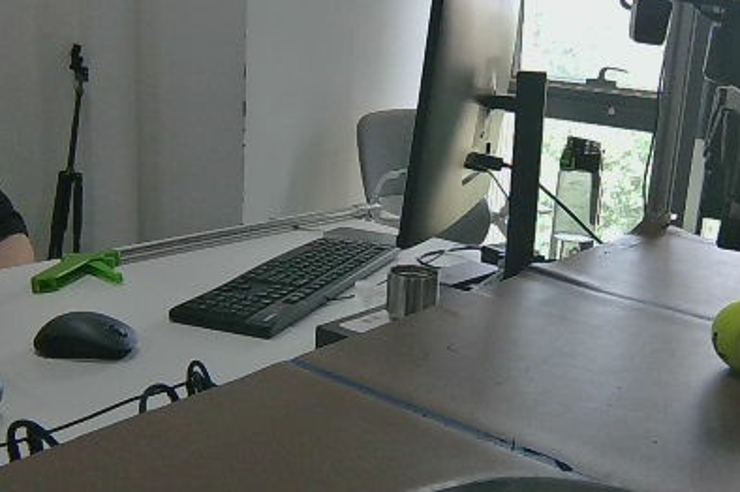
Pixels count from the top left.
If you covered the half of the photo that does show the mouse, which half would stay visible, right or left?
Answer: right
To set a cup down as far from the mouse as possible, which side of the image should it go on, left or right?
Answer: right
